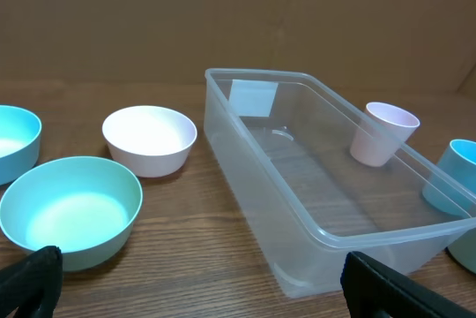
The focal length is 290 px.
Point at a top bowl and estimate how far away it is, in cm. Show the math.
Pixel: (149, 132)
Edge pixels: (106, 119), (186, 157)
Span in pixels = √((186 − 106)² + (157 − 119)²) = 89 px
Actual span ≈ 11.7 cm
Distance = focal length × actual span ÷ span in pixels = 290 × 11.7 ÷ 89 = 38.1 cm
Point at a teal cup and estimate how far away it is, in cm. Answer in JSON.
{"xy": [463, 159], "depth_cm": 35.0}
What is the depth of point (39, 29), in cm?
49.4
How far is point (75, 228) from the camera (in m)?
0.284
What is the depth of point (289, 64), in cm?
66.7
